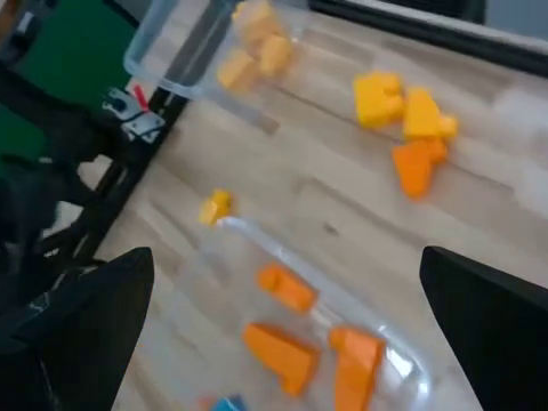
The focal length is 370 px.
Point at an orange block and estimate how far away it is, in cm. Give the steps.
Location: (279, 280)
Opposite edges: (262, 269), (311, 305)
Size in the image = √((311 − 262)² + (305 − 269)²) = 61 px
True size ≈ 7.7 cm
Depth = focal length × true size ÷ size in the image = 370 × 7.7 ÷ 61 = 46.7 cm
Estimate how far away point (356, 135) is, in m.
0.508
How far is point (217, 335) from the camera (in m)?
0.538
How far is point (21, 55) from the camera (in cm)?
129.7
